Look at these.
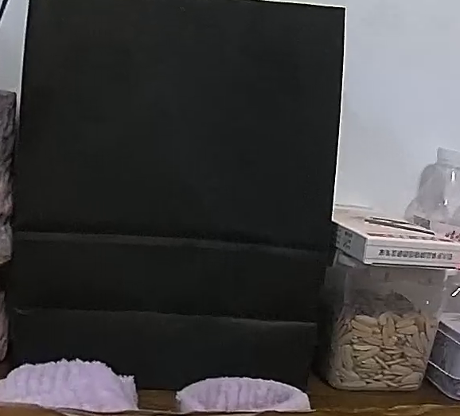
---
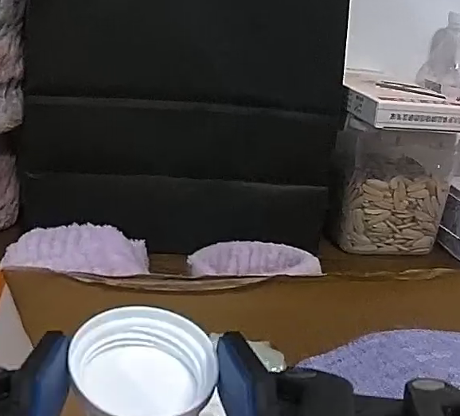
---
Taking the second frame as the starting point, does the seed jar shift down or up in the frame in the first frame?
Down.
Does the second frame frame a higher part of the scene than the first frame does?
No.
